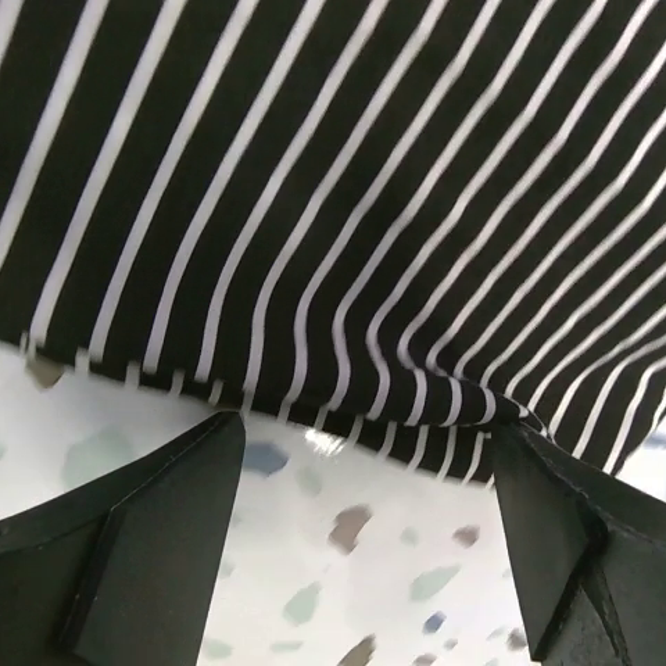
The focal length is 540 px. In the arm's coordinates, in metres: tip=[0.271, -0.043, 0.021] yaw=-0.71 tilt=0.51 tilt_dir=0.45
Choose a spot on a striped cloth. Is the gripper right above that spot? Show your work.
Striped cloth: pixel (396, 225)
Spot straight below the gripper: (361, 416)
Gap right in the picture ~ 0.010 m
Gap up in the picture ~ 0.053 m
Picture right, in the arm's axes = (cos(yaw), sin(yaw)) = (cos(-0.71), sin(-0.71)) = (0.758, -0.652)
Picture up, in the arm's axes = (-sin(yaw), cos(yaw)) = (0.652, 0.758)
Move = gap right * picture right + gap up * picture up = 0.010 * (0.758, -0.652) + 0.053 * (0.652, 0.758) = (0.042, 0.034) m
Goal = tip + move = (0.271, -0.043) + (0.042, 0.034) = (0.313, -0.009) m
Distance to move = sqrt(0.042**2 + 0.034**2) = 0.054 m
Lined up (within 0.02 m)? 0.054 >= 0.02, so no
